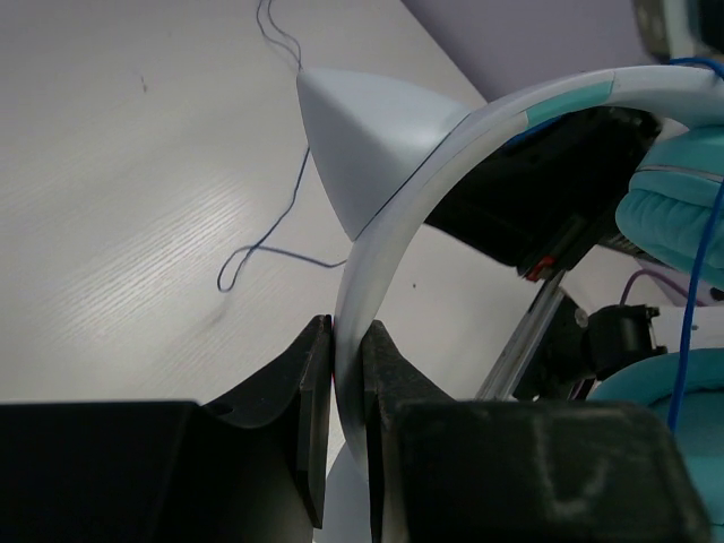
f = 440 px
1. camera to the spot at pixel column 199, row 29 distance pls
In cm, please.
About 51.5 centimetres
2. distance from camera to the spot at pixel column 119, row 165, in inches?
About 16.7 inches
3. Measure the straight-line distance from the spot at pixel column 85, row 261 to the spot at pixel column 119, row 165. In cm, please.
About 10.3 centimetres
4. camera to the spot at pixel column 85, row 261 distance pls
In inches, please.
About 15.2 inches
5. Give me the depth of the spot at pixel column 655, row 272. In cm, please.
About 76.8 centimetres
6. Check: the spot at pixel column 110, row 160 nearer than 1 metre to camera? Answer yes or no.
Yes
